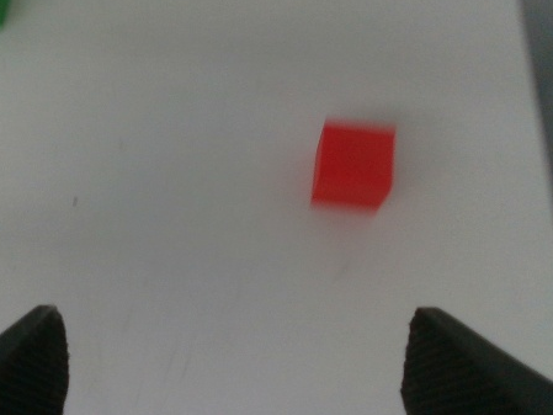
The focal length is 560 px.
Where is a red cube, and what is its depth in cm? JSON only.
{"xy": [354, 165], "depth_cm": 37.8}
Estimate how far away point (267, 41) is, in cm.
48.0
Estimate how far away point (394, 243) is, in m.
0.404
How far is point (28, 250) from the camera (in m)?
0.419
